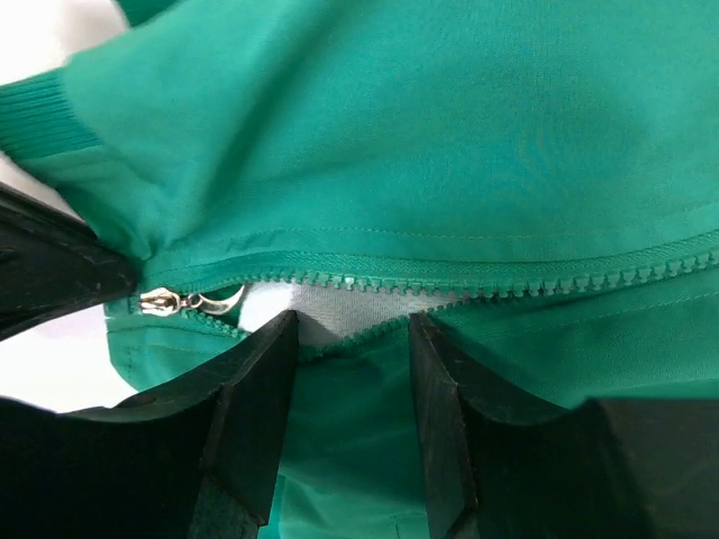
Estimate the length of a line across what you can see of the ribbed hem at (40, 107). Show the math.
True size ~ 1.9 cm
Opposite edges: (33, 77), (52, 154)
Apparent size = sqrt((52 - 33)**2 + (154 - 77)**2) = 79 px
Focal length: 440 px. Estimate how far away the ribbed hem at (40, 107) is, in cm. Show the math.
Depth = focal length * true size / apparent size = 440 * 1.9 / 79 = 10.6 cm
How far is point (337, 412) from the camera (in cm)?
13.9
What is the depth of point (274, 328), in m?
0.123
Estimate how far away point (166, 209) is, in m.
0.128
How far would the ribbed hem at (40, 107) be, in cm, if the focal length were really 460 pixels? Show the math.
Depth = focal length * true size / apparent size = 460 * 1.9 / 79 = 11.1 cm
